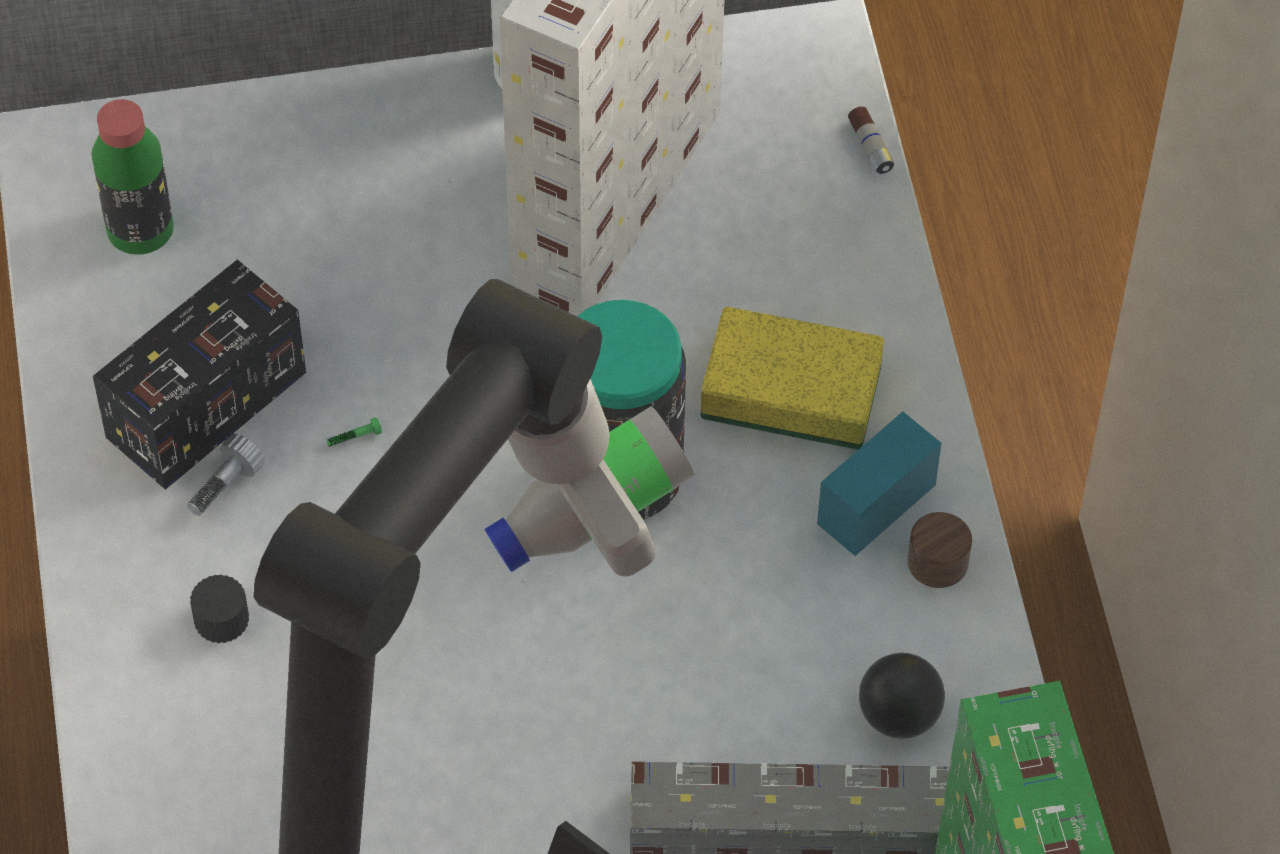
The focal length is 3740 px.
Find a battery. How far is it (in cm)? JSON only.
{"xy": [871, 140], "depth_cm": 255.5}
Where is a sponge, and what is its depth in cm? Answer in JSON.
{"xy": [791, 377], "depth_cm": 242.7}
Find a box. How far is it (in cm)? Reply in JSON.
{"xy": [200, 373], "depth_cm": 237.6}
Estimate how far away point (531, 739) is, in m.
2.322
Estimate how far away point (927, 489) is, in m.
2.416
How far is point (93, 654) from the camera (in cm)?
235.2
